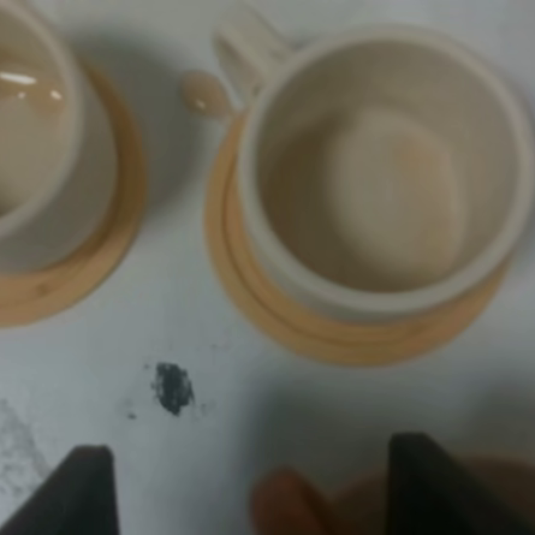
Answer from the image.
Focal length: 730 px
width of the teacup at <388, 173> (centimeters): 5.5
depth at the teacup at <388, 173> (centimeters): 17.0
